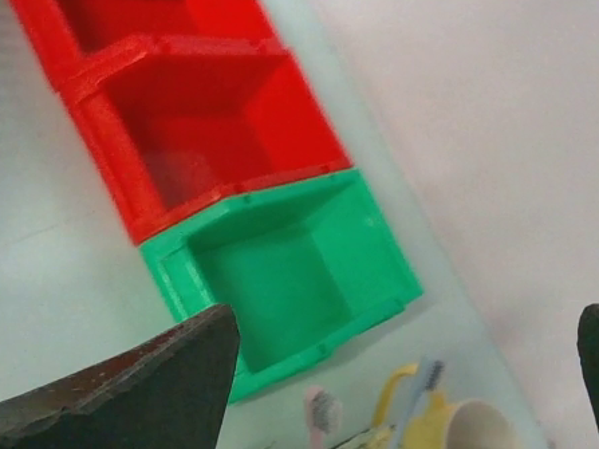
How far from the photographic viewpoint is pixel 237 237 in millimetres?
465

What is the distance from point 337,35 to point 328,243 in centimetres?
31.5

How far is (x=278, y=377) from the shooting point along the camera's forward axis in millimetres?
373

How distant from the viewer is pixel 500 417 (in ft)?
1.21

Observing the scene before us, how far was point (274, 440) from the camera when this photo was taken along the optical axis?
0.42m

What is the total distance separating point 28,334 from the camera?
37.2cm

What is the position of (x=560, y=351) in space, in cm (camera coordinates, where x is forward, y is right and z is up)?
(58.0, 28.1, -13.8)

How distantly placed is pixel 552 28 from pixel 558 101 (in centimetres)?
6.8

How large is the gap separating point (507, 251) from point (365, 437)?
333mm

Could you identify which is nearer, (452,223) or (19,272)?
(19,272)

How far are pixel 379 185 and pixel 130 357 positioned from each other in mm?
543

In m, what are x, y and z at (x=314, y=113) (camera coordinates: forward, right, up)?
(0.497, 0.014, 0.094)

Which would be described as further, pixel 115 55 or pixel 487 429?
pixel 115 55

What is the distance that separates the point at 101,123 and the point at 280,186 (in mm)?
124

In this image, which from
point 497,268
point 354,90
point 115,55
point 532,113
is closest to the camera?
point 115,55

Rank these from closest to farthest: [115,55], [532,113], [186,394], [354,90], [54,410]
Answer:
1. [54,410]
2. [186,394]
3. [115,55]
4. [532,113]
5. [354,90]

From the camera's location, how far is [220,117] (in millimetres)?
533

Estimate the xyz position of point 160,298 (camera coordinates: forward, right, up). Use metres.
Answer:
(0.427, -0.095, -0.052)

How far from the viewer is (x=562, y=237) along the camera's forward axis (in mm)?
557

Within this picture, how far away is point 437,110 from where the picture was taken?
24.94 inches

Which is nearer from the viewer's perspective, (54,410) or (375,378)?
(54,410)

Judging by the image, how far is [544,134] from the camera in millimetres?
550

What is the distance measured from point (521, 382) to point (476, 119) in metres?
0.30
